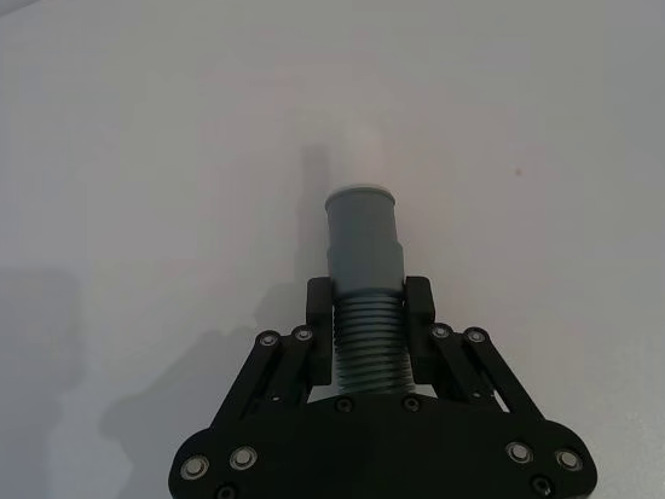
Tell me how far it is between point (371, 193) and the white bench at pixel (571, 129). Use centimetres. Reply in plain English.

The vector from point (371, 193) to the white bench at pixel (571, 129) has a length of 9.3 cm.

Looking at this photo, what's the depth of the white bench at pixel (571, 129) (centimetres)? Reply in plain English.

The camera sees the white bench at pixel (571, 129) at a depth of 19.4 cm.

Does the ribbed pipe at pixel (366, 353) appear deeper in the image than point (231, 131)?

No

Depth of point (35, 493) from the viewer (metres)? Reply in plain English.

The depth of point (35, 493) is 0.161 m.

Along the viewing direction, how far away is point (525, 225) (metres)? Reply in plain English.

Seen from the camera, point (525, 225) lies at a depth of 0.182 m.

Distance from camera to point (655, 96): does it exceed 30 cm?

No

